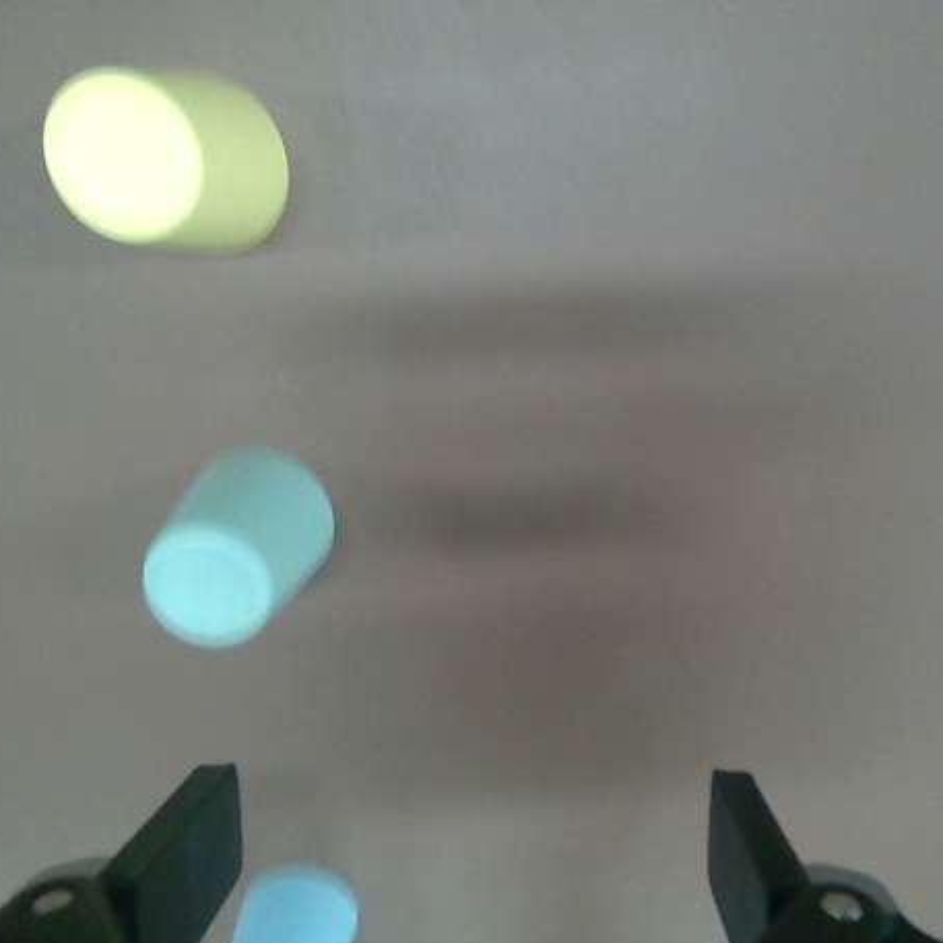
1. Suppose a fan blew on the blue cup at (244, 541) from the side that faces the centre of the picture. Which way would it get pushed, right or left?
left
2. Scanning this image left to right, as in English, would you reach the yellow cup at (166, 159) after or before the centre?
before
